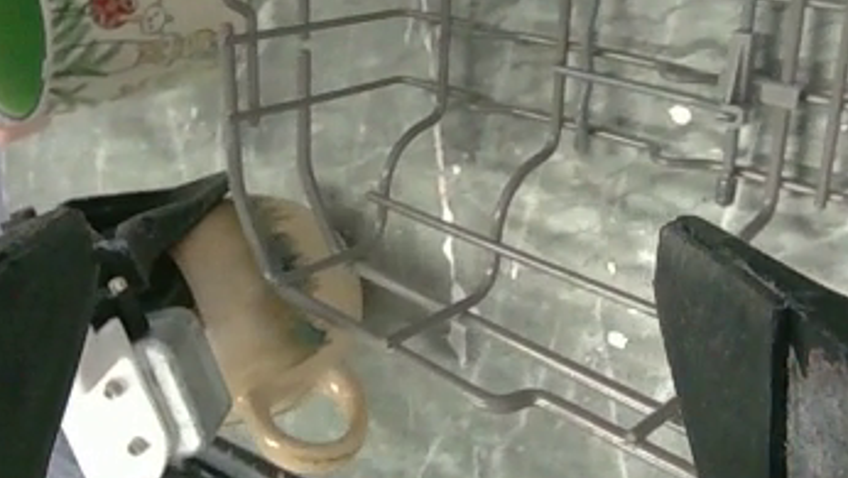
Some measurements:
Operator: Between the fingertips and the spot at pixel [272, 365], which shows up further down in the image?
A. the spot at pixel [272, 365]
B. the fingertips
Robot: A.
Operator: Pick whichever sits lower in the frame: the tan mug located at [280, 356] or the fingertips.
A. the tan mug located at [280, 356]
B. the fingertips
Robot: A.
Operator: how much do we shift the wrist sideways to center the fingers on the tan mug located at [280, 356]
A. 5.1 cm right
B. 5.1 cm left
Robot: B.
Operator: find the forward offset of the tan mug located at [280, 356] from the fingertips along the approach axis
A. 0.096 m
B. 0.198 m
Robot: A.
